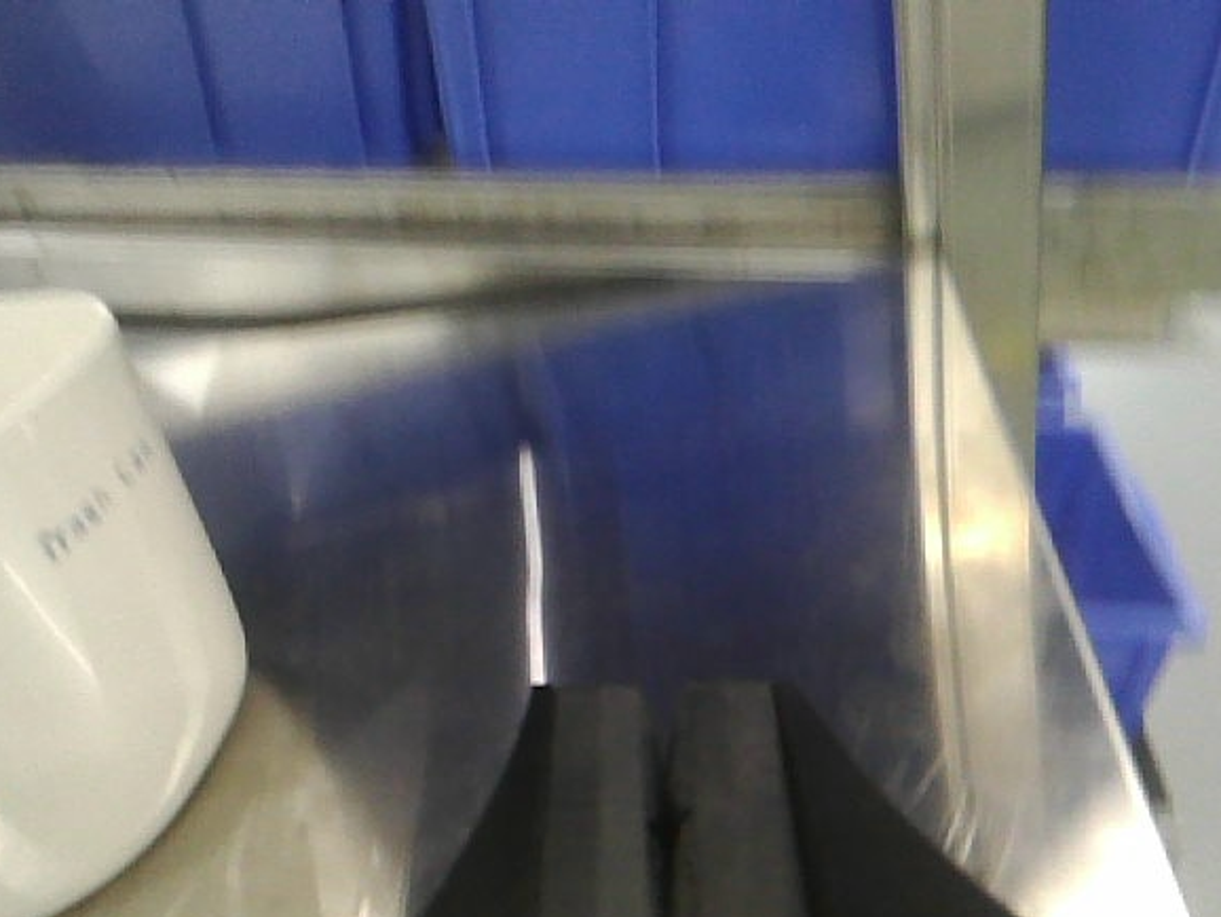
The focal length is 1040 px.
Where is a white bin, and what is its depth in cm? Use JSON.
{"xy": [83, 637], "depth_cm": 23.2}
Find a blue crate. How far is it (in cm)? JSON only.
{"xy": [1107, 550], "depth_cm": 98.7}
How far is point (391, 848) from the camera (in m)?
0.244
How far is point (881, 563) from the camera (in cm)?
31.8
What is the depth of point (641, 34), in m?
0.540
